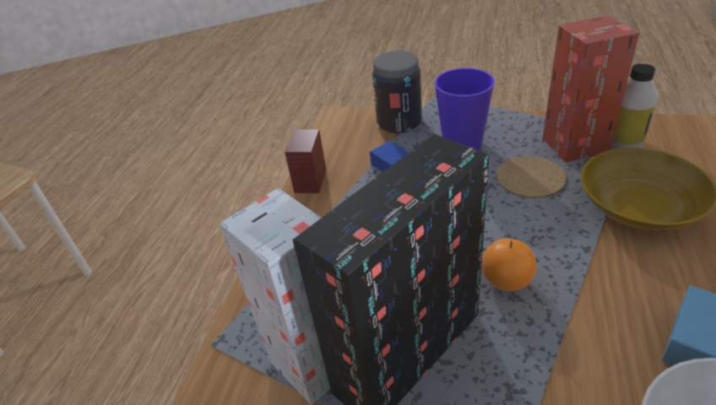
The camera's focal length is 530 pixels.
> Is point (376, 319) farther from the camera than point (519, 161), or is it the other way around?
point (519, 161)
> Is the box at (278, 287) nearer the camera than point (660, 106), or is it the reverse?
the box at (278, 287)
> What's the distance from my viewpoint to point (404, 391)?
20.9 in
